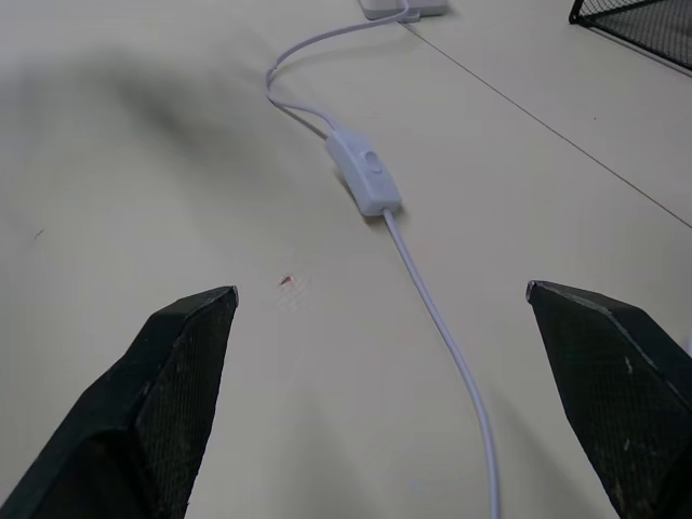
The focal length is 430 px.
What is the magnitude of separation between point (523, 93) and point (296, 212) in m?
0.22

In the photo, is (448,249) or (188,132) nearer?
(448,249)

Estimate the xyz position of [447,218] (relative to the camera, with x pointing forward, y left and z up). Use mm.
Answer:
(247, -62, 24)

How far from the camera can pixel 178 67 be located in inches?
14.55

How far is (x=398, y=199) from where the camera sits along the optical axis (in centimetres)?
24.6

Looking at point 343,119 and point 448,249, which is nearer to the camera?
point 448,249

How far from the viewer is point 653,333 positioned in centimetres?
6.9

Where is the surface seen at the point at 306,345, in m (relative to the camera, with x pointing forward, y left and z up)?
(0.193, 0.015, -0.039)

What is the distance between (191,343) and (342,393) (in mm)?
114

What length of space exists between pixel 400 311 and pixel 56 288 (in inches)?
6.99

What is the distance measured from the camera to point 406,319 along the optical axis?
0.20m

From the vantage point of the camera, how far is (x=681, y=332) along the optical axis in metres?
0.20

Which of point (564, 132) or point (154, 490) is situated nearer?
point (154, 490)

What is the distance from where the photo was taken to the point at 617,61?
378 mm

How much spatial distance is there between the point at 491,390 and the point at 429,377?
0.084 ft

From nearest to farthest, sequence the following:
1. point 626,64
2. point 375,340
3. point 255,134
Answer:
point 375,340, point 255,134, point 626,64

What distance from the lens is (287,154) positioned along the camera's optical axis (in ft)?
0.95

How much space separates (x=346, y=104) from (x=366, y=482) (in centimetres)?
26.6

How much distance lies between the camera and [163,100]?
33.7 cm

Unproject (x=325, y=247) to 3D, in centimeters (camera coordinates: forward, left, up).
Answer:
(23.4, 0.8, 0.7)

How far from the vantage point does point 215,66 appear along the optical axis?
1.210 feet

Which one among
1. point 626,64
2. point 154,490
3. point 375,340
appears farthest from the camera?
point 626,64
